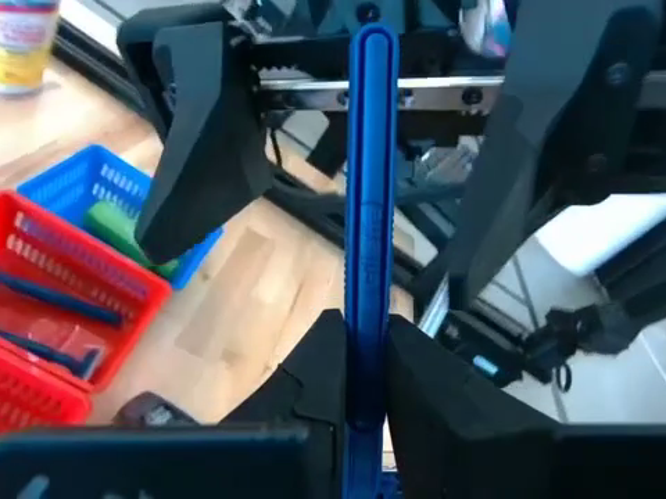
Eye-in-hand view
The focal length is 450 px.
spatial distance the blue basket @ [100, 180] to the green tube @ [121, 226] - 6.8 centimeters
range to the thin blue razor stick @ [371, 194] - 9.0 centimeters
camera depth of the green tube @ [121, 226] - 42.5 centimeters
